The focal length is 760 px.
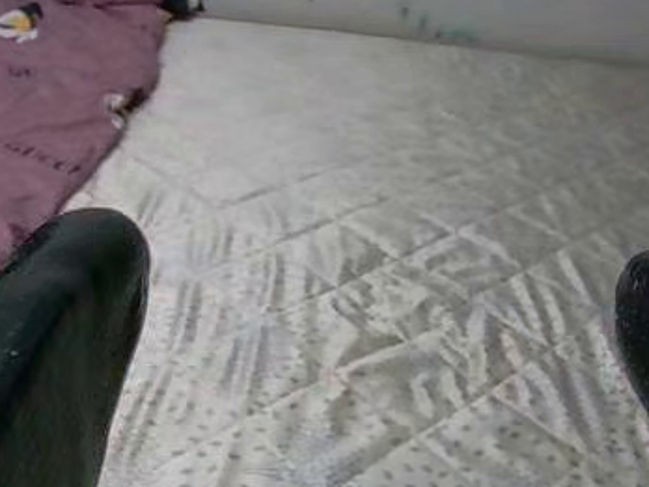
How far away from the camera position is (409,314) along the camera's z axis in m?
0.724

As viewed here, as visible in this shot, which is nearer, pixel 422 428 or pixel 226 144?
pixel 422 428

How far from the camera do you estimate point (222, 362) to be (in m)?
0.643

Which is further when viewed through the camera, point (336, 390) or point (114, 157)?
point (114, 157)

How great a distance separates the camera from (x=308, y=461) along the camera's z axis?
56.3cm

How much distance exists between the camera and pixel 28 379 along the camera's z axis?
66mm

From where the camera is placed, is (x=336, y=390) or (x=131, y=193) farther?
(x=131, y=193)

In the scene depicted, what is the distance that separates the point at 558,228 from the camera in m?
0.892

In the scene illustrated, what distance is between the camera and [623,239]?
88.7 cm

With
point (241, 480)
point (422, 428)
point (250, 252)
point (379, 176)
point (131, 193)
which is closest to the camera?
point (241, 480)

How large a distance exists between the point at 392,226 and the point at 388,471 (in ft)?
1.150

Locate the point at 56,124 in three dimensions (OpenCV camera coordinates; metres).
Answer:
(-0.333, -0.149, 0.943)

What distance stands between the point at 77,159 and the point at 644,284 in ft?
2.865

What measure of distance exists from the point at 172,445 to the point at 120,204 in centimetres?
35.6

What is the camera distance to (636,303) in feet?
0.318

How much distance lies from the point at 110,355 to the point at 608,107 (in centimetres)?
129.5

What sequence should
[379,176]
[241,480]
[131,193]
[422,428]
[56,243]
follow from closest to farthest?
1. [56,243]
2. [241,480]
3. [422,428]
4. [131,193]
5. [379,176]

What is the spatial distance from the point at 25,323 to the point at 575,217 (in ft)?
2.992

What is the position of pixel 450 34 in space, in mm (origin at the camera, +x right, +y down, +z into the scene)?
(247, -410, 1466)

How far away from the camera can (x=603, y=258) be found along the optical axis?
84.5 cm

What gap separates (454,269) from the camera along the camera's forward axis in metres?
0.797

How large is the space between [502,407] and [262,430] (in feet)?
0.658

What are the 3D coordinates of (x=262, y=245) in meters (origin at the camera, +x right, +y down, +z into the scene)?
(-0.066, 0.002, 0.800)
